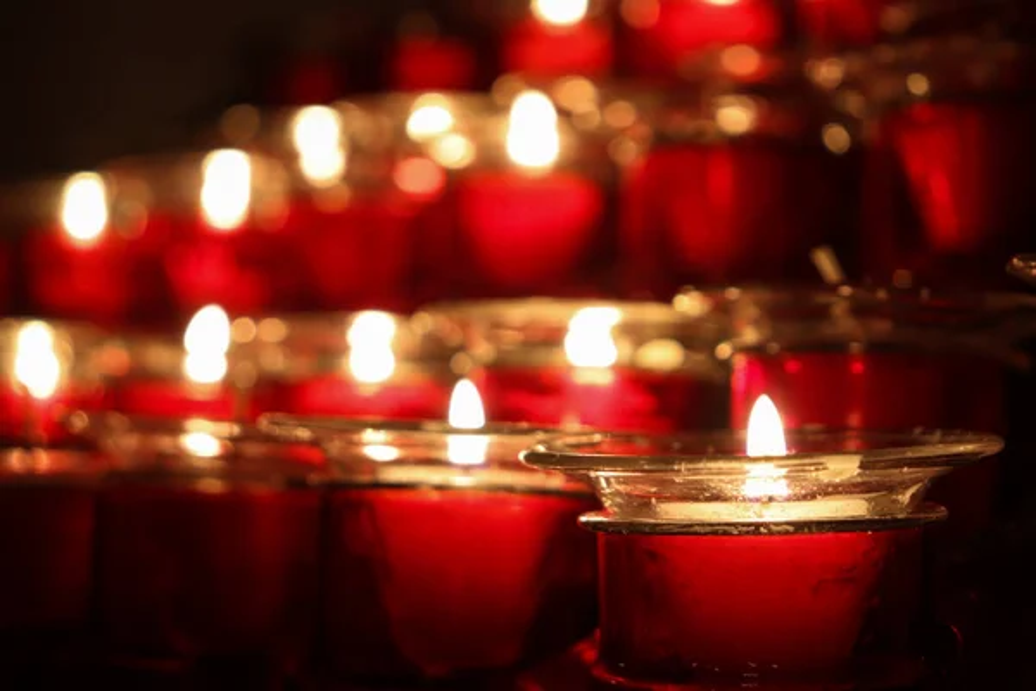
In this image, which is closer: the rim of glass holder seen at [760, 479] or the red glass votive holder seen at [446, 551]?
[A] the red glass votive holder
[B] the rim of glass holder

B

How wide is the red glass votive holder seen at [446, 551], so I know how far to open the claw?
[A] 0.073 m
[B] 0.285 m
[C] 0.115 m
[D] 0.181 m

A

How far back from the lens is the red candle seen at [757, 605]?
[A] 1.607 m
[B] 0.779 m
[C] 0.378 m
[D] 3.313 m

C

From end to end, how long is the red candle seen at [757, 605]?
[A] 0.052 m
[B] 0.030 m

A

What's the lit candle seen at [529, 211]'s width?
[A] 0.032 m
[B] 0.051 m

B

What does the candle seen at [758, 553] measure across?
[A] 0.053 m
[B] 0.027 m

A

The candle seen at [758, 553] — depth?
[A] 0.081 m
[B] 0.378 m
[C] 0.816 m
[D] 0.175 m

B

